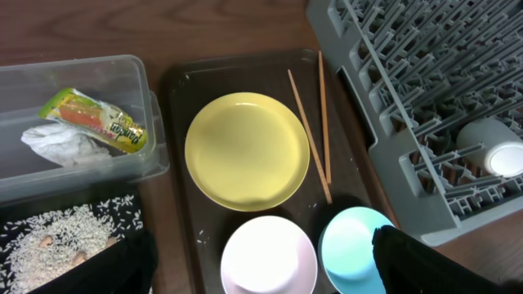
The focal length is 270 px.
Not the length, the width: how wide is the pale yellow plate at (246, 141)?
(1) 9.1 cm
(2) 18.4 cm
(2)

Please report the distance between the lens and the green-and-orange snack wrapper at (73, 109).
(1) 34.3 cm
(2) 69.0 cm
(1)

What's the depth to the pale yellow plate at (246, 141)?
(1) 15.9 cm
(2) 9.9 cm
(3) 25.6 cm
(4) 41.1 cm
(4)

